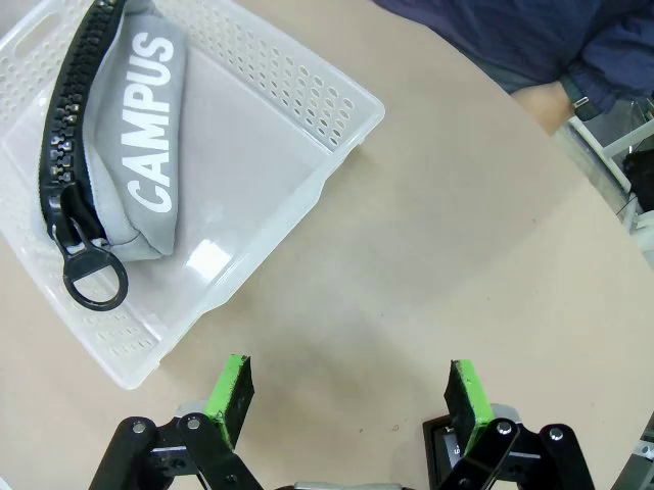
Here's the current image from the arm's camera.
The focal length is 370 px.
Operator: Roughly how much farther back than the basket seen at column 337, row 92 is the spot at column 568, row 238 (m)? Digits only.
Robot: 0.083
Operator: How far off is the pouch seen at column 144, row 153 from whoever took this picture (m)? Digits only.
Robot: 0.225
Operator: Let me know the depth of the spot at column 471, row 349. Measure in m. Digits only.
Robot: 0.265
Operator: What is the distance between the camera and the spot at column 482, row 25 (m)? Digits only.
Robot: 0.309
